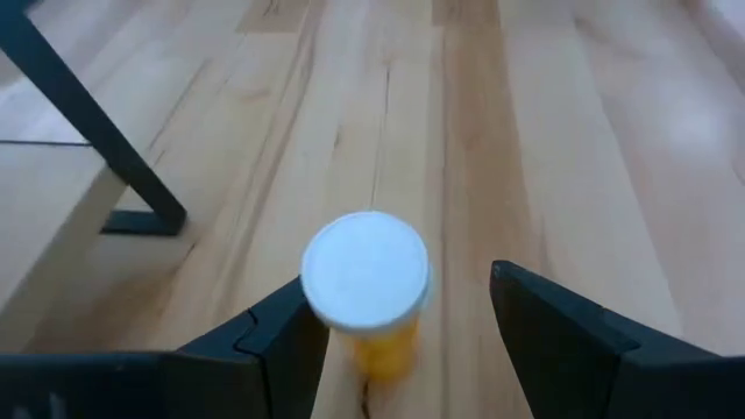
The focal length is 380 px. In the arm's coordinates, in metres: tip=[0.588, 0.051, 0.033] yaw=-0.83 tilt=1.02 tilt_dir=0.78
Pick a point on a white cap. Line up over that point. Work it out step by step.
White cap: at (364, 279)
Going straight down, the gripper lands at: (411, 279)
Error right in the image ≈ -0.011 m
Error up in the image ≈ -0.016 m
Image right, in the arm's axes = (cos(yaw), sin(yaw)) = (cos(-0.83), sin(-0.83)) = (0.675, -0.738)
Image up, in the arm's axes = (-sin(yaw), cos(yaw)) = (0.738, 0.675)
Move = error right × image right + error up × image up = -0.011 × (0.675, -0.738) + (-0.016) × (0.738, 0.675) = (-0.019, -0.003) m
Goal = tip + move = (0.588, 0.051) + (-0.019, -0.003) = (0.569, 0.048) m
Distance to move = √((-0.019)² + (-0.003)²) = 0.019 m
Lined up before moving (within 0.02 m)? 0.019 < 0.02, so yes
